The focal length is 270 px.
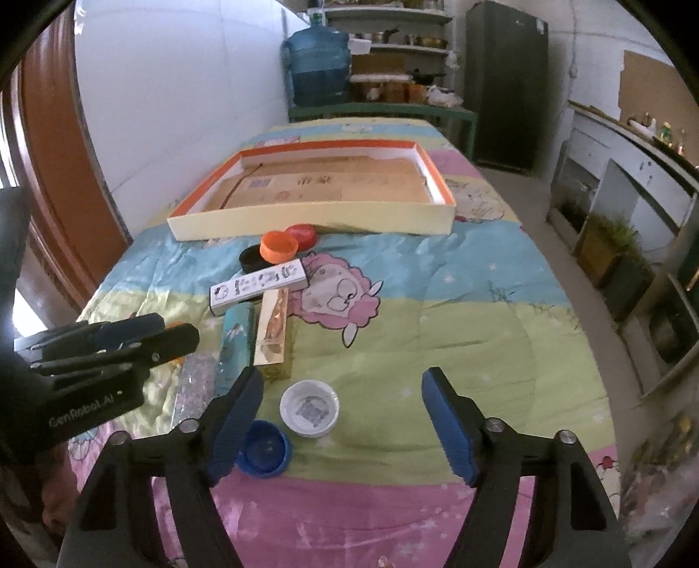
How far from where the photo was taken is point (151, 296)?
8.18 inches

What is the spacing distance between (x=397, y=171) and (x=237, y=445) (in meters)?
0.367

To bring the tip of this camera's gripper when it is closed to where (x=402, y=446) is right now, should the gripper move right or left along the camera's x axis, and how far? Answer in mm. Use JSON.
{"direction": "right", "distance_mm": 29}

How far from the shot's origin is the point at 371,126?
1.950 ft

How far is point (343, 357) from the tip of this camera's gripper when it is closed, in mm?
32

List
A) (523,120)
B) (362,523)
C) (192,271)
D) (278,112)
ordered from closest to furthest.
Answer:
1. (362,523)
2. (192,271)
3. (278,112)
4. (523,120)

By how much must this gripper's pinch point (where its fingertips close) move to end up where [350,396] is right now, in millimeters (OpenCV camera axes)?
(3, 17, 15)

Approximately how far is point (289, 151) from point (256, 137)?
33.8 centimetres

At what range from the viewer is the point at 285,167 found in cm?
38.0

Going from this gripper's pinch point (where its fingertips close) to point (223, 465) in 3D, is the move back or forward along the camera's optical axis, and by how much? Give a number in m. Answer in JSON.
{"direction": "back", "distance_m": 0.066}

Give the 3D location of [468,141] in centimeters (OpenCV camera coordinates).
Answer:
(56.0, -70.7, 95.7)

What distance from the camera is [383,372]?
15.3 cm

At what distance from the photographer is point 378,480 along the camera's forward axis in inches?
4.37

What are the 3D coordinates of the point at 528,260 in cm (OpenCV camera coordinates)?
(17.8, -3.8, 21.4)

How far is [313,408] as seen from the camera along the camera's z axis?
0.140m

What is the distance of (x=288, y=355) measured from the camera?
6.13 inches

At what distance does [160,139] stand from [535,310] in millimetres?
540

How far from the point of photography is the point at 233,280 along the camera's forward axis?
199mm

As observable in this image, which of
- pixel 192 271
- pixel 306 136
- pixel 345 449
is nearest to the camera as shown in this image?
pixel 345 449

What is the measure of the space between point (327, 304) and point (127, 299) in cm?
20.7

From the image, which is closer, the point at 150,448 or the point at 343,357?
the point at 150,448

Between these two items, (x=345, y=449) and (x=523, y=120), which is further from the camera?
(x=523, y=120)

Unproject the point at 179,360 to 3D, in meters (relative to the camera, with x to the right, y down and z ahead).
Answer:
(-0.117, 0.043, 0.164)

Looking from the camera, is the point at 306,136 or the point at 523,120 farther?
the point at 523,120

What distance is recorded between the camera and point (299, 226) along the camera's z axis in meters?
0.238

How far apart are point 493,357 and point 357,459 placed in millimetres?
105

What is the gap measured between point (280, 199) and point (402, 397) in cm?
25.8
